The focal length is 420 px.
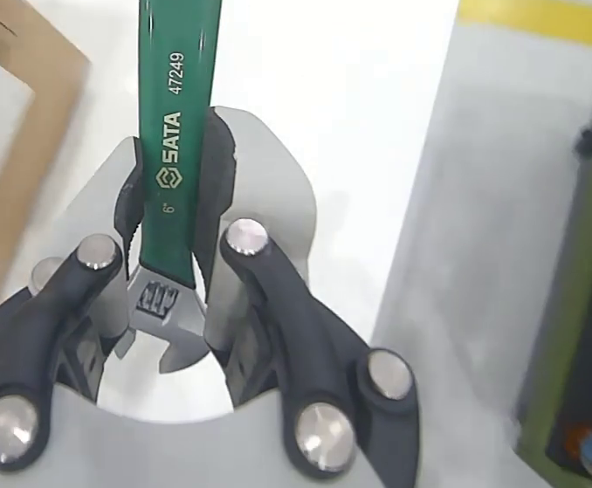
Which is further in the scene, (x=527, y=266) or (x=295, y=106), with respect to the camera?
(x=527, y=266)

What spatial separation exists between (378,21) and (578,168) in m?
0.779

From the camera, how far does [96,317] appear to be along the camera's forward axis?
81 mm

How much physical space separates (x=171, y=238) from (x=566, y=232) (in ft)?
3.226

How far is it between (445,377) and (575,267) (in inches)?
11.95

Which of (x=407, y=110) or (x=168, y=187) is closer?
(x=168, y=187)

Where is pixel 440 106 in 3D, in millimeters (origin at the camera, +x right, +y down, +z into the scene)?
(301, -285, 950)

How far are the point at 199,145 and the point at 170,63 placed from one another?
0.026 m

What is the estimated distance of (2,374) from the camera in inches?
2.34

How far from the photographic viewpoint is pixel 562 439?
2.642 ft

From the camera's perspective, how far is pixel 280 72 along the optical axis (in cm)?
33.7

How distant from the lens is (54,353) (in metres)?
0.067

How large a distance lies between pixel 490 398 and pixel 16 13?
0.993 metres

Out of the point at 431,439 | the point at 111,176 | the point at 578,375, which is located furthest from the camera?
the point at 431,439

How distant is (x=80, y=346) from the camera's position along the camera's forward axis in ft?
0.253

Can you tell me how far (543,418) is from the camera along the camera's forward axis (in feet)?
2.637

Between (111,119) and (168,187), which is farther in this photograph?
(111,119)

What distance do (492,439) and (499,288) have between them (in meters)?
0.272

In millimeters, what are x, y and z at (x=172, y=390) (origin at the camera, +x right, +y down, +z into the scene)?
(-96, 114, 333)

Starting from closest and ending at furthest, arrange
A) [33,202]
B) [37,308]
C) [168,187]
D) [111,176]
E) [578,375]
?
[37,308] < [111,176] < [168,187] < [33,202] < [578,375]

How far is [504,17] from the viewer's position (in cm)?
95.5

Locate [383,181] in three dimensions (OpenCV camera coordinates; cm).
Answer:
(6.2, -4.5, 33.6)

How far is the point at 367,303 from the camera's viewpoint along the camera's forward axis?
33.3 centimetres
